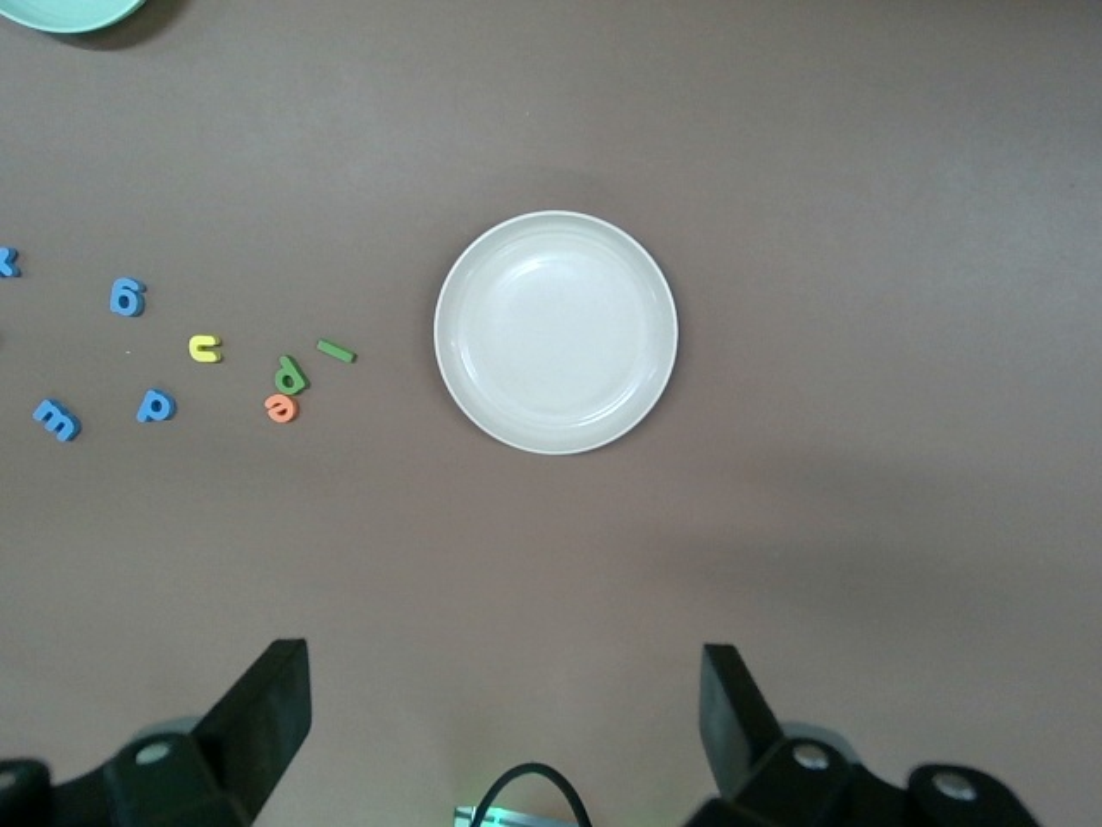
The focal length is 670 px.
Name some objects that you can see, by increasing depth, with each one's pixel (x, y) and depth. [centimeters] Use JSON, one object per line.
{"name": "white plate", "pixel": [557, 333], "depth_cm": 56.4}
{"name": "blue letter", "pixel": [7, 255], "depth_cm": 58.4}
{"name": "blue letter", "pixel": [126, 300], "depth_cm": 58.7}
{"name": "orange letter", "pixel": [281, 409], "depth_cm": 59.4}
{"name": "blue letter", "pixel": [155, 405], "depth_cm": 60.7}
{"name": "blue letter", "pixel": [54, 416], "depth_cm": 61.2}

